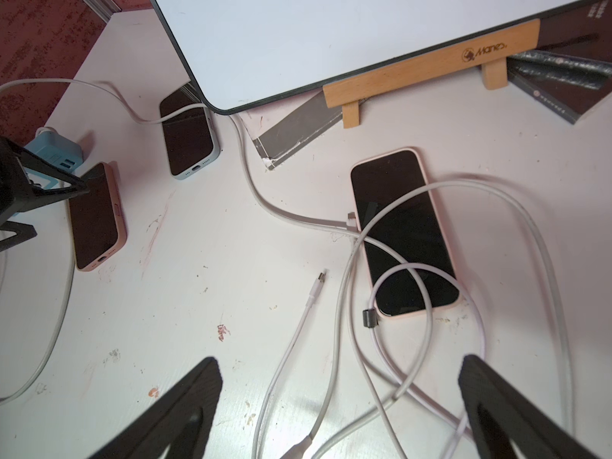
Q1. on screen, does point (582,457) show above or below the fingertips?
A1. below

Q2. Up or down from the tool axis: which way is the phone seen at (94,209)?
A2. down

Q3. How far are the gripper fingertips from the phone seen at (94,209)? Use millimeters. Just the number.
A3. 441

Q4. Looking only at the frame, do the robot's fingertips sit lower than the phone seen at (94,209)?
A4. yes

